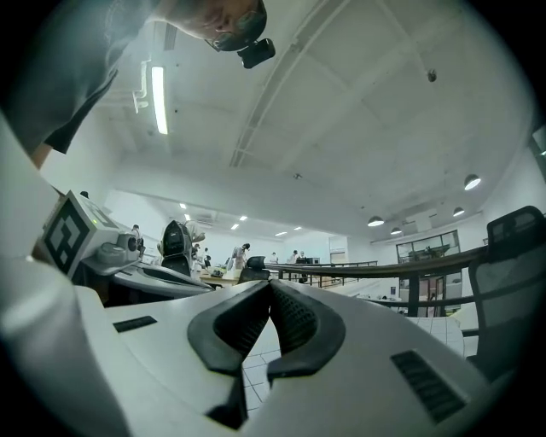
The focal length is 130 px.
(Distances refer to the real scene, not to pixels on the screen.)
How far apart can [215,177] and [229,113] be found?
1.64 metres

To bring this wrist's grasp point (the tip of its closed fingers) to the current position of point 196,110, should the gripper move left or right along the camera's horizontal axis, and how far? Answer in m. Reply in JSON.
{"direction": "left", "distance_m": 1.462}

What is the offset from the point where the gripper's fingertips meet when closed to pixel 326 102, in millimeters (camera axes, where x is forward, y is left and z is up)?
(1687, -957, 2101)

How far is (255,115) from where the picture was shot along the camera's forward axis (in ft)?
6.53

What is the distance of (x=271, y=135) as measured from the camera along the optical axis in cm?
257.9

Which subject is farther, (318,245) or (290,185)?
(318,245)

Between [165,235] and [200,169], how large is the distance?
240.0cm

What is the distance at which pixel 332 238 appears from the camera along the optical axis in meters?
4.92

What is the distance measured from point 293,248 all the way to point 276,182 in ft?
9.35

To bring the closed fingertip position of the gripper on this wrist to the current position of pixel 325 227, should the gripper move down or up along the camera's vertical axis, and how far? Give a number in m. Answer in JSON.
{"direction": "down", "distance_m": 0.358}

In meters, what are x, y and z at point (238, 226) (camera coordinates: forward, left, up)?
(5.066, 1.421, -0.432)

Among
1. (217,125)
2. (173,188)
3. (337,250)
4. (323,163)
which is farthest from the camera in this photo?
(337,250)

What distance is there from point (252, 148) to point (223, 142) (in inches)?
27.15

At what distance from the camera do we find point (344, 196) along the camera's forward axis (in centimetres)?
434.2

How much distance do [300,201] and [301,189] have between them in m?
0.42

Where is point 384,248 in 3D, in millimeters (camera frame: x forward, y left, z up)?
(4583, -4884, -1457)

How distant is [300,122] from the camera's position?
2.25 metres

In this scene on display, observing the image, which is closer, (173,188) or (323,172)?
(173,188)

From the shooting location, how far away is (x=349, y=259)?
4.41m

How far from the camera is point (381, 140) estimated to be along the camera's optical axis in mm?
2208

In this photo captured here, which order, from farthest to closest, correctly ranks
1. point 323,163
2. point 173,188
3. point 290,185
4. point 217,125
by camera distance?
point 290,185, point 323,163, point 173,188, point 217,125

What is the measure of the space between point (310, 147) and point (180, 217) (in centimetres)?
518.1

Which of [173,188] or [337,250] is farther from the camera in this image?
[337,250]

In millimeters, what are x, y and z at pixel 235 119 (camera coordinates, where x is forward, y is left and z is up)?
(2071, 723, 1848)

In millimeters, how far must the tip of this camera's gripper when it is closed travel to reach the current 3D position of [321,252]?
5251

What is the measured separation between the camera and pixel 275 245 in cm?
530.5

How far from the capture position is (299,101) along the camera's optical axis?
1.85 metres
